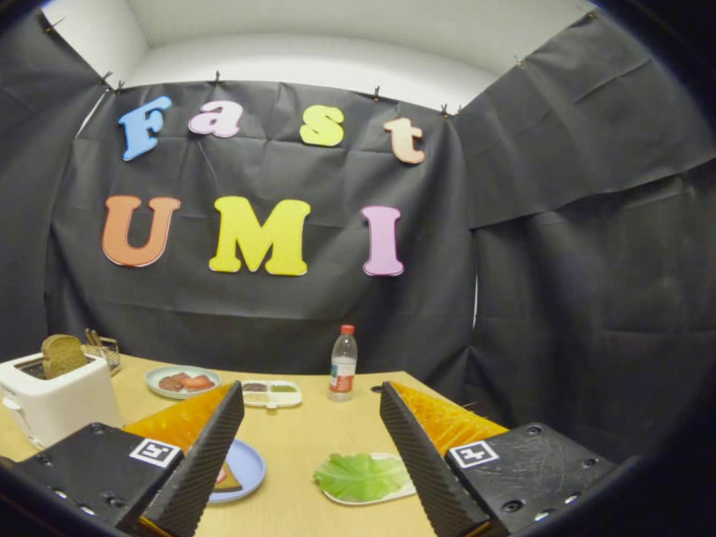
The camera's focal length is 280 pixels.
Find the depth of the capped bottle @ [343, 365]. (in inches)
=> Its depth is about 25.8 in.
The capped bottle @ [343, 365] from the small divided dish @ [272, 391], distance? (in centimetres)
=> I'd say 20.8 cm.
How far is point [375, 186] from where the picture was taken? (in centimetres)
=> Roughly 111.4 cm.
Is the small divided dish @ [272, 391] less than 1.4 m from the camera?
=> yep
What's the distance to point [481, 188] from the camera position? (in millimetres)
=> Somewhere near 1109 mm.
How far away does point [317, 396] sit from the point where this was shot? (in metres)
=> Around 0.674 m.
